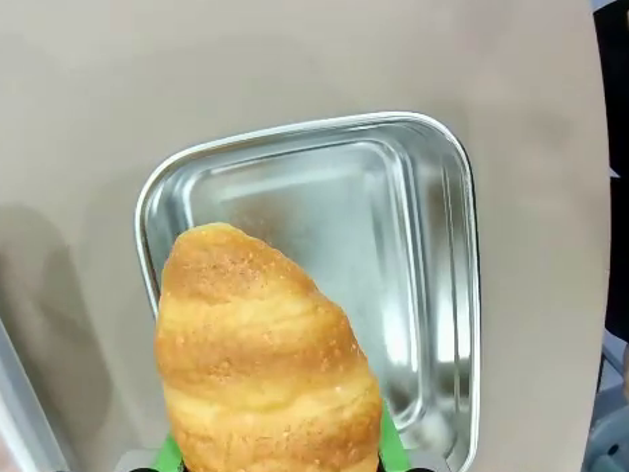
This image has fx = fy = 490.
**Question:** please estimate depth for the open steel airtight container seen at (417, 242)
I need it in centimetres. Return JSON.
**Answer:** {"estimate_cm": 22.9}

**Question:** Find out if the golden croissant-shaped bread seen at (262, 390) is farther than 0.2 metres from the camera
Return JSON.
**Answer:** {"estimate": false}

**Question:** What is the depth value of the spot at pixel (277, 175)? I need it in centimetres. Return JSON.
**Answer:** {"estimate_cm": 22.5}

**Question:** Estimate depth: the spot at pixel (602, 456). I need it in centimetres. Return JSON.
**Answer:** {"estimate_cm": 93.3}

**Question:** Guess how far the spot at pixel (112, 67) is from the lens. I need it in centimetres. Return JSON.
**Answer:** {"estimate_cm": 20.3}

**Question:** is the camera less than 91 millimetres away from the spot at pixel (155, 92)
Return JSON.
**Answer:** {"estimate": false}

